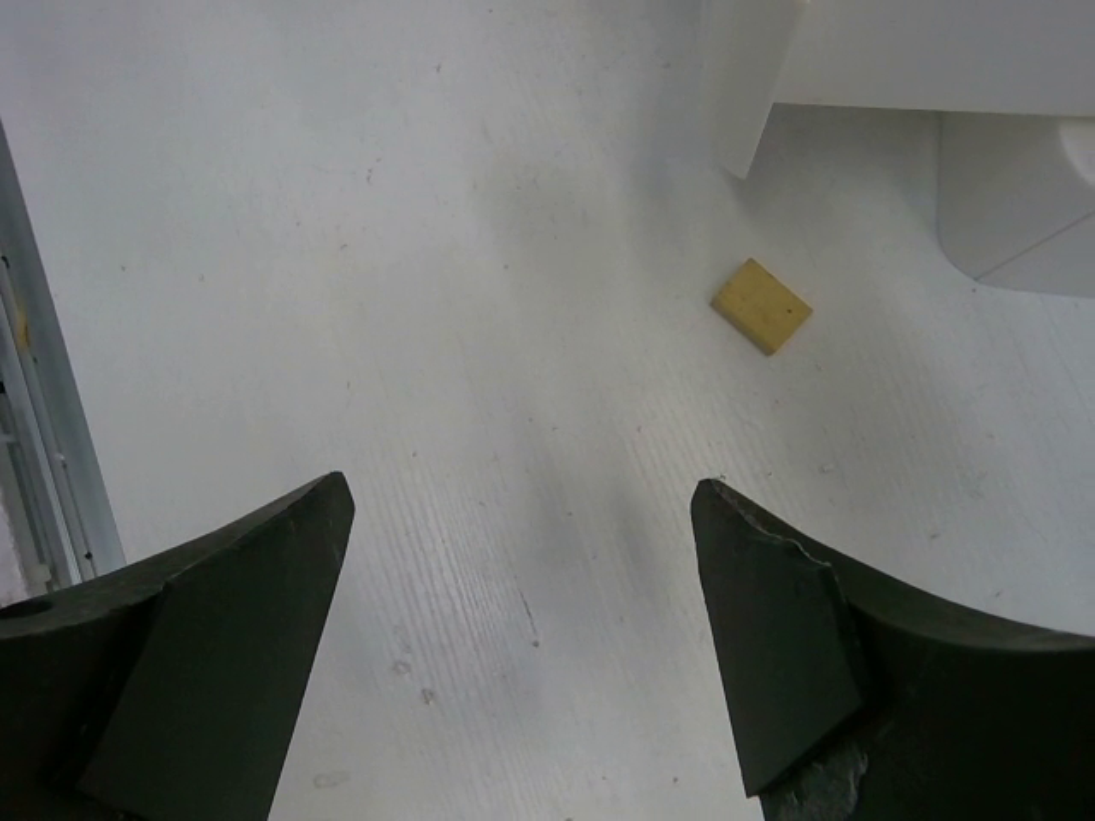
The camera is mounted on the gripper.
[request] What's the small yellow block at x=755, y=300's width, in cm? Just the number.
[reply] 3.1
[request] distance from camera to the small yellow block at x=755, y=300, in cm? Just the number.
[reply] 25.7
